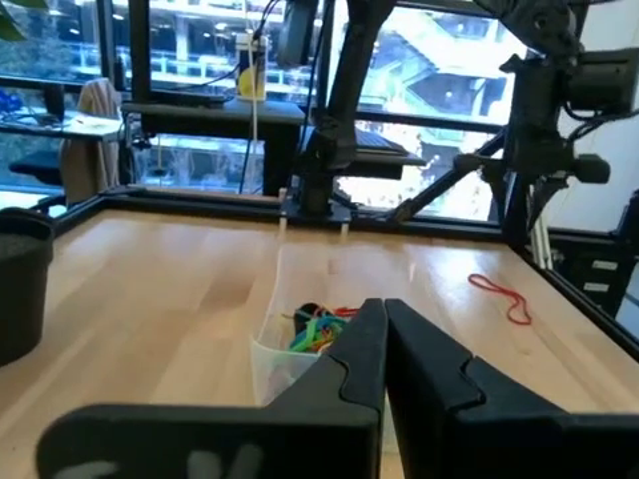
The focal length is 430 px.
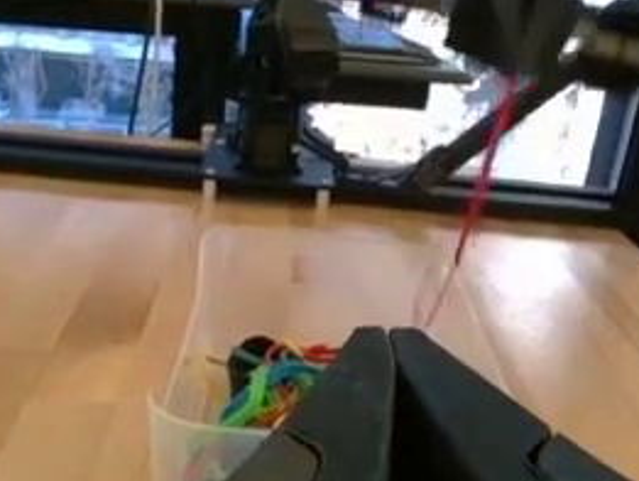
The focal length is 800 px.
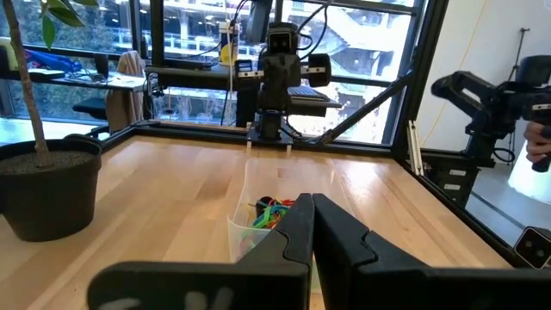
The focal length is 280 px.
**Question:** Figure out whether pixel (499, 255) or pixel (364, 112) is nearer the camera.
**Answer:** pixel (499, 255)

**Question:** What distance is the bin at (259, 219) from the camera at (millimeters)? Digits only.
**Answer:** 367

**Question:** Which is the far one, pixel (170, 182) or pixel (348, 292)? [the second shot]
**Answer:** pixel (170, 182)

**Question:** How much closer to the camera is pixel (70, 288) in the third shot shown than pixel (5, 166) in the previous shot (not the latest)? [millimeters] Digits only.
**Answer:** 464

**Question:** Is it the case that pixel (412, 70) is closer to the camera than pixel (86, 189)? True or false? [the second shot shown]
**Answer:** false

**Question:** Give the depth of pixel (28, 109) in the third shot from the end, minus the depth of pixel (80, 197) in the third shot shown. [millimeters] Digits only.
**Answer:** 1829

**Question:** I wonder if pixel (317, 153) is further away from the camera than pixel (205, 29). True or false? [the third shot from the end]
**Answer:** false

